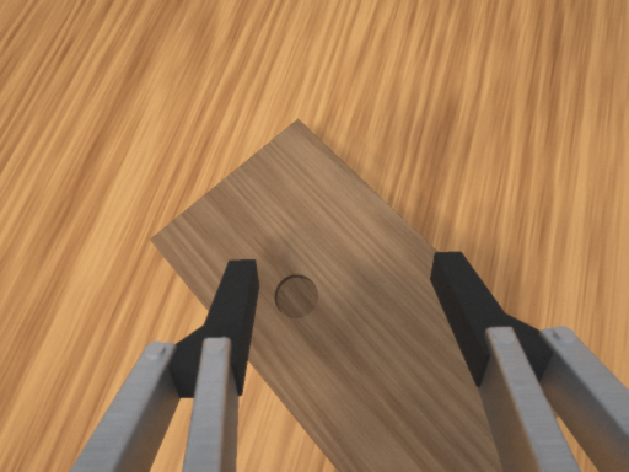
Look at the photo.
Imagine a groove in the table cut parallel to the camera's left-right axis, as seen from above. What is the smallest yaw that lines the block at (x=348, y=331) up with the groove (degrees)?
48 deg
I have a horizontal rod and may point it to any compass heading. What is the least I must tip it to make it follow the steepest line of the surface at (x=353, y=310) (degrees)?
0 deg
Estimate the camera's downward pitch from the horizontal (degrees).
74 deg
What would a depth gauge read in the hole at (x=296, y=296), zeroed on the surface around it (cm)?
0.7 cm
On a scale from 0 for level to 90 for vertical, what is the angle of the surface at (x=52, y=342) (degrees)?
0 deg
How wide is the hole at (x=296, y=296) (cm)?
1.8 cm
